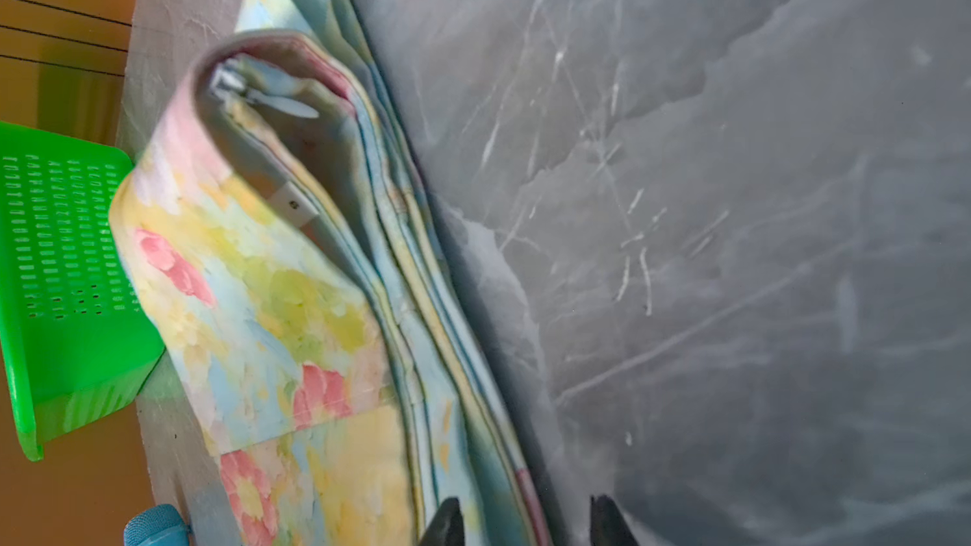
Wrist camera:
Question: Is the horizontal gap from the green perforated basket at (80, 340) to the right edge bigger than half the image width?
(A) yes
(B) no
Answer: (A) yes

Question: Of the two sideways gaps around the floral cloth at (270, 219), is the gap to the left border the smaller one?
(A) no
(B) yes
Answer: (B) yes

